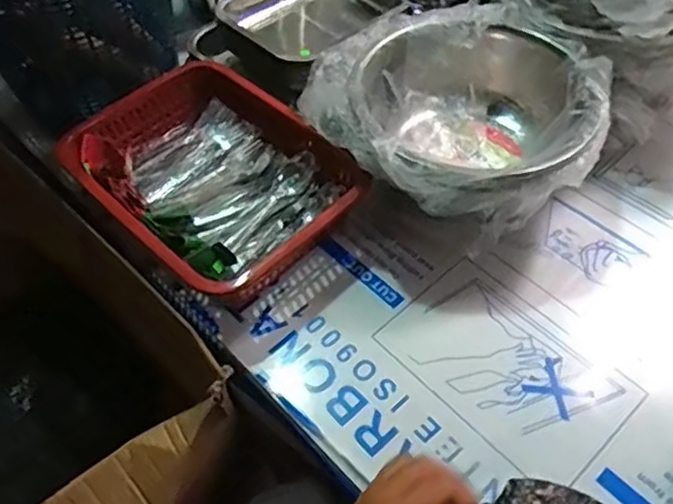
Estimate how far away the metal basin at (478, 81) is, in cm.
76.7
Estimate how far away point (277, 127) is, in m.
0.764
